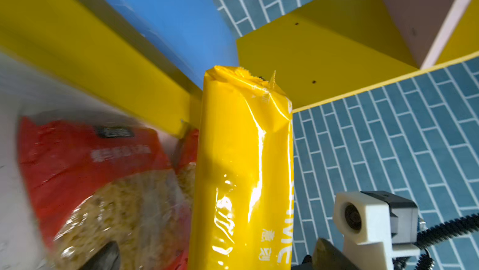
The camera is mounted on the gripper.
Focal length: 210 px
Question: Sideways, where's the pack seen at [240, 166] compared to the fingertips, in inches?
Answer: 0.6 in to the right

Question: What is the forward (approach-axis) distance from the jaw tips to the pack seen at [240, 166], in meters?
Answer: ~0.033 m

